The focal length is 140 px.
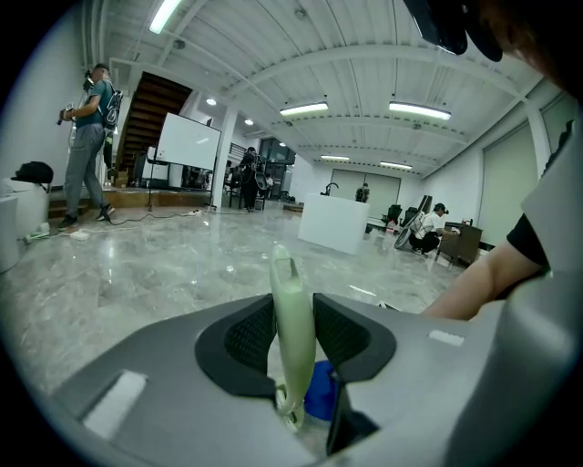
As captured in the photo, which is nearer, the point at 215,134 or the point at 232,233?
the point at 232,233

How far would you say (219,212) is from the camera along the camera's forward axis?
2378 mm

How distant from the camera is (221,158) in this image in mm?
2774

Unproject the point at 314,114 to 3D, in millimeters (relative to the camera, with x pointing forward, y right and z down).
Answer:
(3016, 551, -3055)

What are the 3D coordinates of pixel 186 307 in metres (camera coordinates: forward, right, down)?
(0.399, -0.409, 0.300)

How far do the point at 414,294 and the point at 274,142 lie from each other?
980.3 cm

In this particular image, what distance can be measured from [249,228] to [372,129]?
13.387 feet

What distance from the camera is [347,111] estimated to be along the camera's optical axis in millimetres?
2596

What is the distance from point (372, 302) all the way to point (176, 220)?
6.927 feet

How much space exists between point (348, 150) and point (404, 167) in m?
2.214

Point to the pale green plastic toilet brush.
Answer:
(292, 301)

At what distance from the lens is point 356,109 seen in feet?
7.955

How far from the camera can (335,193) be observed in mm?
6563

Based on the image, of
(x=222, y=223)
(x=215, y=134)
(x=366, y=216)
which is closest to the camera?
(x=366, y=216)

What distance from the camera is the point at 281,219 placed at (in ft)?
9.625

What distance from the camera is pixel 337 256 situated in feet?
4.150

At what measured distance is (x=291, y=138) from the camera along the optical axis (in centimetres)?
466.9

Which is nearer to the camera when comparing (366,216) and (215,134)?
(366,216)
